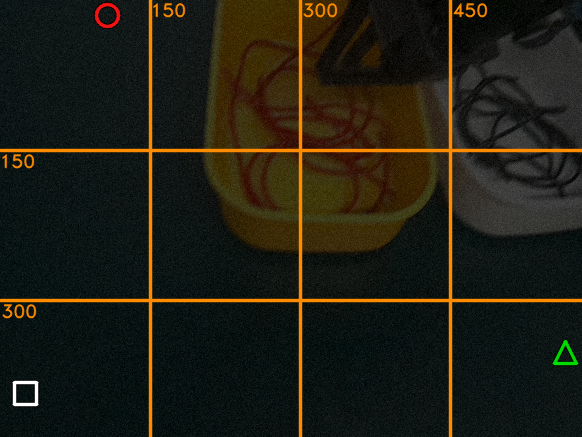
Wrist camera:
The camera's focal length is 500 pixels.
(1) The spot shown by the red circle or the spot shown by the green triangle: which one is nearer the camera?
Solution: spot shown by the green triangle
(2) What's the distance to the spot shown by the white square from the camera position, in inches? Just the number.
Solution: 12.6
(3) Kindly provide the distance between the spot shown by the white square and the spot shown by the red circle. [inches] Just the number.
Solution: 13.3
